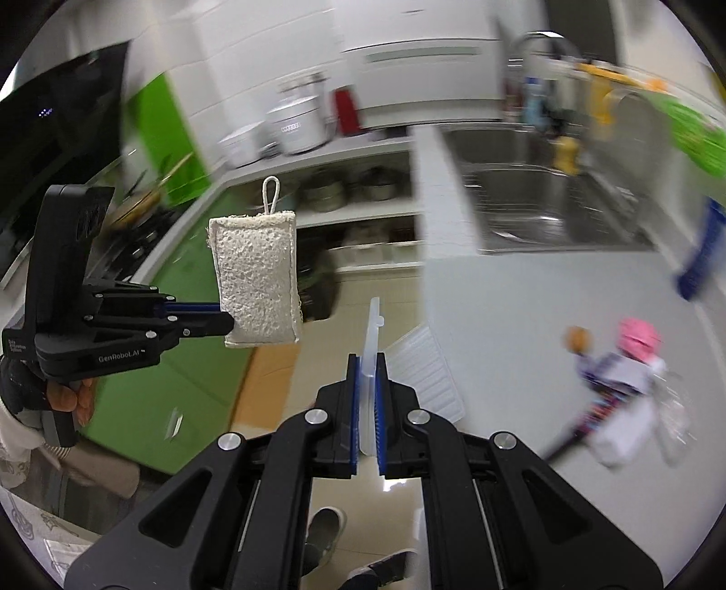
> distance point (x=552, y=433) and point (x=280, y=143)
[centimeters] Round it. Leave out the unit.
134
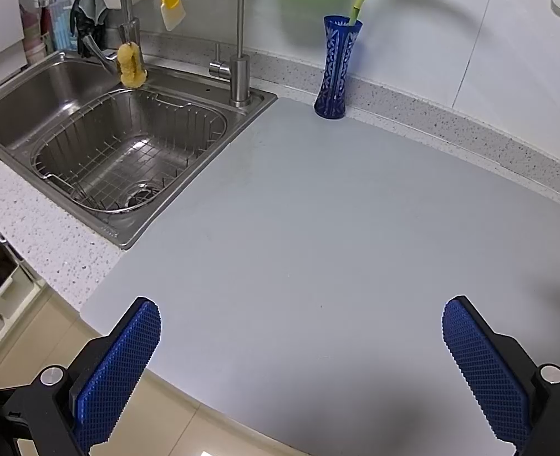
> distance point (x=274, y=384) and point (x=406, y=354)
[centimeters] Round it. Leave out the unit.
14
